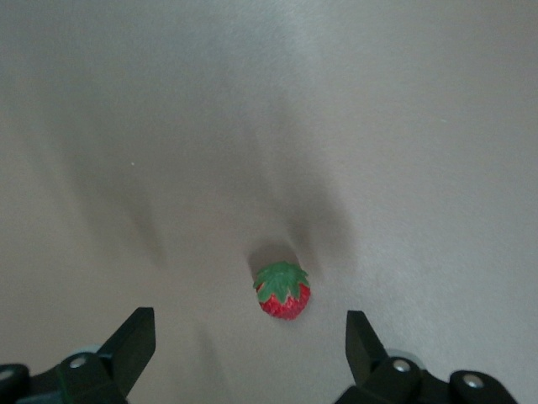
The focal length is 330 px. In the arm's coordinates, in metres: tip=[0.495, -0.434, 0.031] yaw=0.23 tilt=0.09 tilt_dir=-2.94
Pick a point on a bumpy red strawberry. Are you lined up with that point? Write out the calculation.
Bumpy red strawberry: at (281, 285)
Going straight down, the gripper lands at: (260, 301)
Error right in the picture ≈ 0.014 m
Error up in the picture ≈ 0.017 m
Picture right, in the arm's axes = (cos(yaw), sin(yaw)) = (cos(0.23), sin(0.23)) = (0.974, 0.228)
Picture up, in the arm's axes = (-sin(yaw), cos(yaw)) = (-0.228, 0.974)
Move = error right × picture right + error up × picture up = 0.014 × (0.974, 0.228) + 0.017 × (-0.228, 0.974) = (0.010, 0.020) m
Target = tip + move = (0.495, -0.434) + (0.010, 0.020) = (0.505, -0.414) m
Distance to move = √(0.010² + 0.020²) = 0.022 m
Lined up (within 0.02 m)? 0.022 ≥ 0.02, so no
